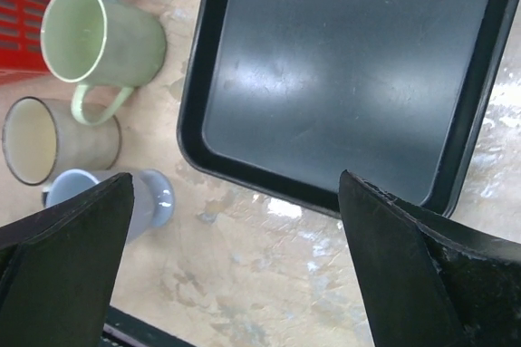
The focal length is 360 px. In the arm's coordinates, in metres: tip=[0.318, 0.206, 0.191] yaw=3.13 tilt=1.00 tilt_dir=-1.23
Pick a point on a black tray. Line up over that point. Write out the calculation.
Black tray: pixel (352, 59)
Where the gripper would land: (333, 165)
Gap right in the picture ≈ 0.017 m
Gap up in the picture ≈ 0.087 m
Picture right, in the arm's axes = (cos(yaw), sin(yaw)) = (cos(3.13), sin(3.13)) = (-1.000, 0.012)
Picture up, in the arm's axes = (-sin(yaw), cos(yaw)) = (-0.012, -1.000)
Move = gap right · picture right + gap up · picture up = 0.017 · (-1.000, 0.012) + 0.087 · (-0.012, -1.000) = (-0.018, -0.087) m
Target = tip + move = (0.318, 0.206) + (-0.018, -0.087) = (0.300, 0.119) m
Distance to move = √((-0.018)² + (-0.087)²) = 0.089 m
Lined up already (within 0.02 m)? 0.089 ≥ 0.02, so no
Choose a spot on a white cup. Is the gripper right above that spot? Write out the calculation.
White cup: pixel (44, 143)
Where the gripper would land: (333, 165)
Gap right in the picture ≈ -0.294 m
Gap up in the picture ≈ 0.019 m
Picture right, in the arm's axes = (cos(yaw), sin(yaw)) = (cos(3.13), sin(3.13)) = (-1.000, 0.012)
Picture up, in the arm's axes = (-sin(yaw), cos(yaw)) = (-0.012, -1.000)
Move = gap right · picture right + gap up · picture up = -0.294 · (-1.000, 0.012) + 0.019 · (-0.012, -1.000) = (0.294, -0.023) m
Target = tip + move = (0.318, 0.206) + (0.294, -0.023) = (0.612, 0.183) m
Distance to move = √(0.294² + (-0.023)²) = 0.295 m
Lined up (within 0.02 m)? 0.295 ≥ 0.02, so no
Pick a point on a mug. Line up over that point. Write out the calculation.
Mug: pixel (84, 16)
Where the gripper would land: (333, 165)
Gap right in the picture ≈ -0.229 m
Gap up in the picture ≈ 0.144 m
Picture right, in the arm's axes = (cos(yaw), sin(yaw)) = (cos(3.13), sin(3.13)) = (-1.000, 0.012)
Picture up, in the arm's axes = (-sin(yaw), cos(yaw)) = (-0.012, -1.000)
Move = gap right · picture right + gap up · picture up = -0.229 · (-1.000, 0.012) + 0.144 · (-0.012, -1.000) = (0.227, -0.147) m
Target = tip + move = (0.318, 0.206) + (0.227, -0.147) = (0.545, 0.059) m
Distance to move = √(0.227² + (-0.147)²) = 0.270 m
Lined up already (within 0.02 m)? 0.270 ≥ 0.02, so no
